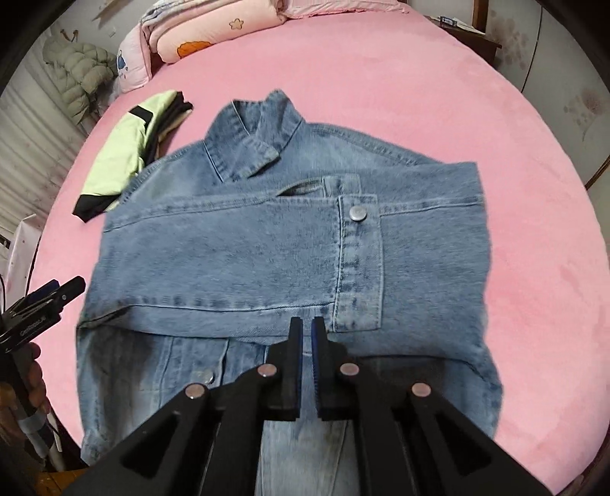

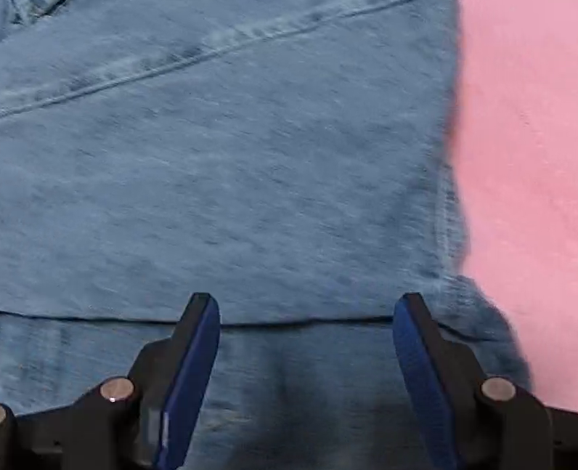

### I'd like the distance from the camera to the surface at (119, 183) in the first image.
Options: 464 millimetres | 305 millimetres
305 millimetres

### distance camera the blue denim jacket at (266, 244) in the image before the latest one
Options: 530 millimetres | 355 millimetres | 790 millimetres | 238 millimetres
238 millimetres

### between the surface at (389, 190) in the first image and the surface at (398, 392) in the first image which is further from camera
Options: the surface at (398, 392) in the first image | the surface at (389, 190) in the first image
the surface at (389, 190) in the first image

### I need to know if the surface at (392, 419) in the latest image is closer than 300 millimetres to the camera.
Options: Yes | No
Yes

